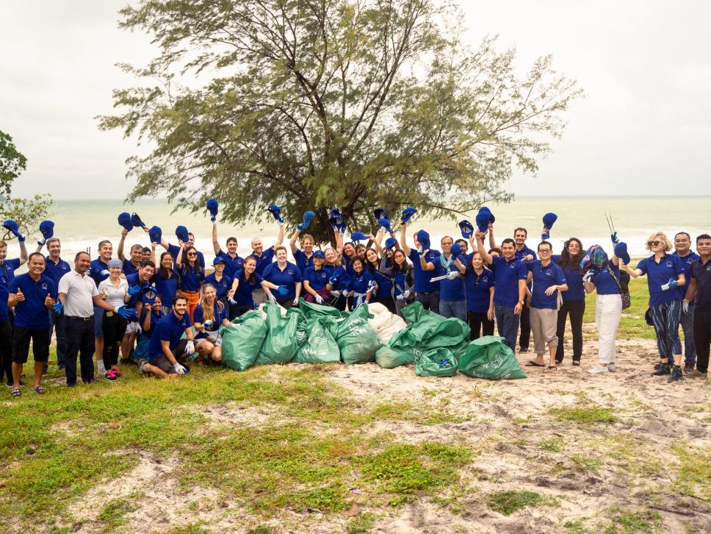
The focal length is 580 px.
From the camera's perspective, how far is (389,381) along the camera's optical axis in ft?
19.6

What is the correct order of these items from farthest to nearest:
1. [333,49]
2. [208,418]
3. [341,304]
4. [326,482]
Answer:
[333,49]
[341,304]
[208,418]
[326,482]

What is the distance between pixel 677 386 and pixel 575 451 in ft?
6.88

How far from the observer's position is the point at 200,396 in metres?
5.51

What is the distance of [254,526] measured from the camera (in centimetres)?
330

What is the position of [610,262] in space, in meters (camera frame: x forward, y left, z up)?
(6.26, -2.75, 0.05)

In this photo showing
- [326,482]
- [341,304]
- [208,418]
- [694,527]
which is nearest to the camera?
[694,527]

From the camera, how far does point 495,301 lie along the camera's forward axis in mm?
6587

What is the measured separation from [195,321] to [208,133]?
581cm

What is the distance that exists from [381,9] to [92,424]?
32.2 ft

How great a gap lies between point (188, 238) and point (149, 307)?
4.14 ft

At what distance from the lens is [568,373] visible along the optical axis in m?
6.23

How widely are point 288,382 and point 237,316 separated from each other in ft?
5.64

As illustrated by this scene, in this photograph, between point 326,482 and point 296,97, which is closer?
point 326,482

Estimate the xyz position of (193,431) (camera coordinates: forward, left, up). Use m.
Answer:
(4.67, 1.29, -1.30)

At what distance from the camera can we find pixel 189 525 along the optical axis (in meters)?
3.34

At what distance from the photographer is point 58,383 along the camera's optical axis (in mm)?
6191

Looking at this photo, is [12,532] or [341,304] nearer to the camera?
[12,532]

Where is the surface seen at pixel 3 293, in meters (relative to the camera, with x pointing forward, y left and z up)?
(5.90, 3.51, -0.26)

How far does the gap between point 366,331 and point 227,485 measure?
10.5ft

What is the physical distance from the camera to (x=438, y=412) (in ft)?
16.4

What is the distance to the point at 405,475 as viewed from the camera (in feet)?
12.5
